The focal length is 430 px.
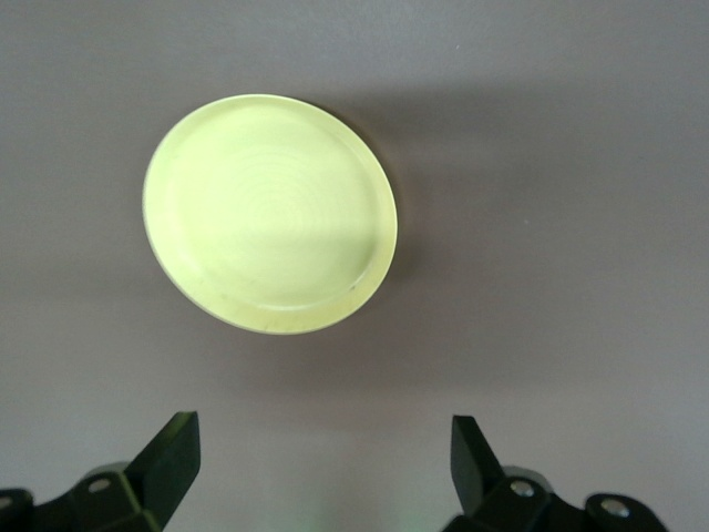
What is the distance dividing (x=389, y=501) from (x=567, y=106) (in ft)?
1.402

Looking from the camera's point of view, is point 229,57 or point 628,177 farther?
point 628,177

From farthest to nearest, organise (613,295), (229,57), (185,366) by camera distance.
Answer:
(185,366) > (613,295) > (229,57)

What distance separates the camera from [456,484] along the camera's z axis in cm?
14.0

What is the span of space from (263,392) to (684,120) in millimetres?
399

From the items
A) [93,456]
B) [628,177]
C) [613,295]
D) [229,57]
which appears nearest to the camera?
[229,57]

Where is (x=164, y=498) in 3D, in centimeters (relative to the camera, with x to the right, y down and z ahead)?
(-5.6, 6.6, 12.2)

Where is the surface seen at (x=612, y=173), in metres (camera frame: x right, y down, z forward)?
(0.181, -0.067, 0.301)

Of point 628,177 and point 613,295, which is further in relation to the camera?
point 613,295

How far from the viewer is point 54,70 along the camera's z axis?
0.288 m

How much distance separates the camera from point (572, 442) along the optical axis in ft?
1.379

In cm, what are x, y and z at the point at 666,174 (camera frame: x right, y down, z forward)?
(21.8, -6.6, 30.0)

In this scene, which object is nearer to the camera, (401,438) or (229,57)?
(229,57)

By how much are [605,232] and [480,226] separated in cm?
9.4

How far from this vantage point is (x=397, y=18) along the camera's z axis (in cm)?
26.5

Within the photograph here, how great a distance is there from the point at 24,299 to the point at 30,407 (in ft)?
0.447

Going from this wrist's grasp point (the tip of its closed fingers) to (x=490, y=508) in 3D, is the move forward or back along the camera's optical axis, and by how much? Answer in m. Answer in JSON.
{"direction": "back", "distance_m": 0.067}

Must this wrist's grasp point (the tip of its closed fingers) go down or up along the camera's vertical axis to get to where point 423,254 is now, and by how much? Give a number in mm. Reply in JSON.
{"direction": "up", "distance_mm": 70}

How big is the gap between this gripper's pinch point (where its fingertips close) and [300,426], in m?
0.286

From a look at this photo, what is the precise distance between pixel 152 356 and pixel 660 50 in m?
0.458

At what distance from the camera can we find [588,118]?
0.286 meters

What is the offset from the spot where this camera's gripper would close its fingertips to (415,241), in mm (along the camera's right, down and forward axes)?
(56, -80, 169)

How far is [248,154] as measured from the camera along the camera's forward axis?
0.998 feet

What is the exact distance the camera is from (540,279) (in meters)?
0.342

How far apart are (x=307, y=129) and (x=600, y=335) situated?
0.294 meters

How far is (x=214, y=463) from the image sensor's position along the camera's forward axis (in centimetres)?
46.1

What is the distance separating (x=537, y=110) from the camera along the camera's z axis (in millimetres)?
285
